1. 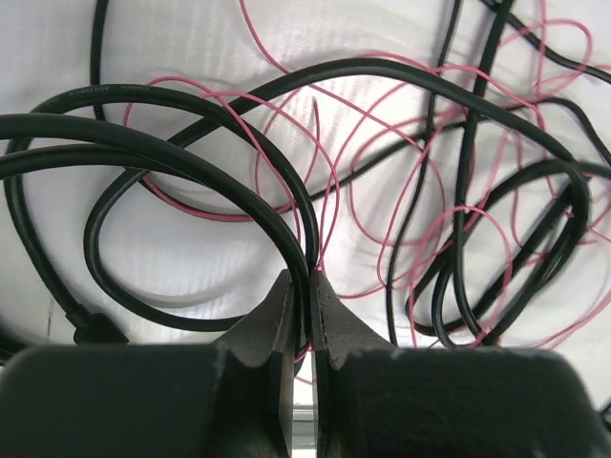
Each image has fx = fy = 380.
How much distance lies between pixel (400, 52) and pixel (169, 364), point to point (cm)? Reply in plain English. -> Approximately 14.6 cm.
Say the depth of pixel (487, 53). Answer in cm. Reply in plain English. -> Its depth is about 14.5 cm.
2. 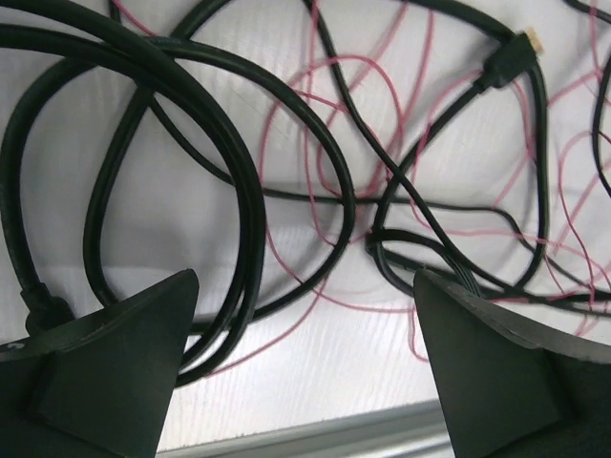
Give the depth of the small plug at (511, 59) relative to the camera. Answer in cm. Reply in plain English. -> That's 15.3 cm.
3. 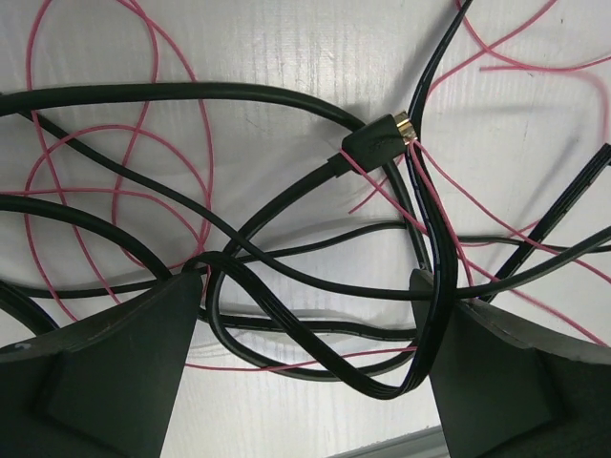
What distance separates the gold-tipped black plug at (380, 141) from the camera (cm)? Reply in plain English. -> Roughly 13.0 cm from the viewpoint.
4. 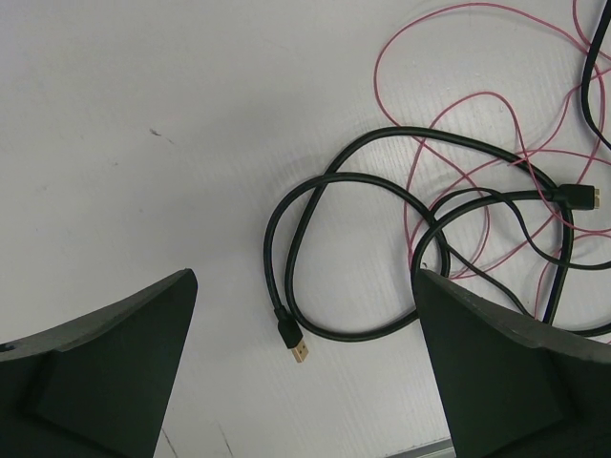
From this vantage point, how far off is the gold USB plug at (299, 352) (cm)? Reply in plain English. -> About 24.9 cm.
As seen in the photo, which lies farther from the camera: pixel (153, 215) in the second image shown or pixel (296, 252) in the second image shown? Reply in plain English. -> Probably pixel (296, 252) in the second image shown.
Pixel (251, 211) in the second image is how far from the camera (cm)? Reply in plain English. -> Roughly 12.7 cm.
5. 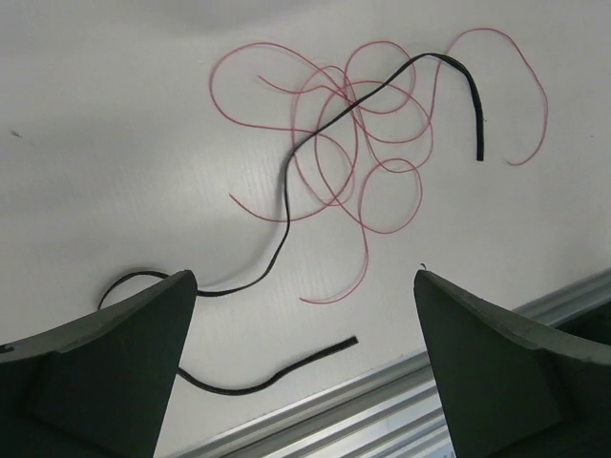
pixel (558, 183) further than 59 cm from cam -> nope
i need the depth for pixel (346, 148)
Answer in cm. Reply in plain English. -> Roughly 33.7 cm from the viewpoint.
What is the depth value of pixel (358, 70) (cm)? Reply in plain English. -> Approximately 33.1 cm.
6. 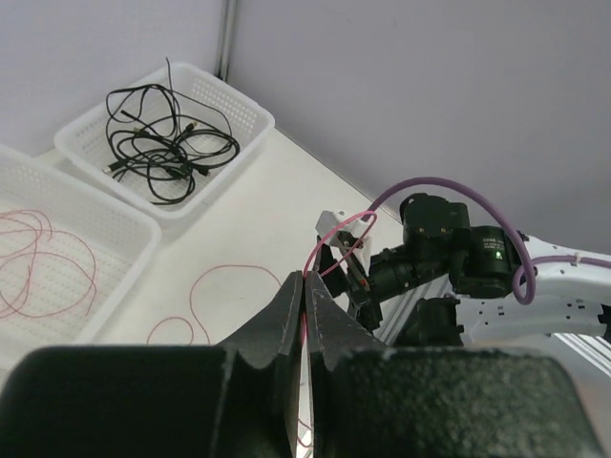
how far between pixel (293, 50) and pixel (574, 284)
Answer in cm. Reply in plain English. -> About 72.2 cm apart.
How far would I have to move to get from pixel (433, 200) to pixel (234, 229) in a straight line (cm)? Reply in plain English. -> About 44.0 cm, straight-line.
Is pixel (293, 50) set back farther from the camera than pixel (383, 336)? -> yep
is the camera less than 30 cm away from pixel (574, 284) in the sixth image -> nope
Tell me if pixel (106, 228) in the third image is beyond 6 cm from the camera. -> yep
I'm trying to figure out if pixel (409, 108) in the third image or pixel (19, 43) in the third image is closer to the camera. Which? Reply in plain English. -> Pixel (19, 43) in the third image is closer to the camera.
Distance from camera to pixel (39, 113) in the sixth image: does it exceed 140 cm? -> nope
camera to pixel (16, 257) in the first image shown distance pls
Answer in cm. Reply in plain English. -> Close to 14.6 cm.
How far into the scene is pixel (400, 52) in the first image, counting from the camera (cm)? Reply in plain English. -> About 14.4 cm from the camera.
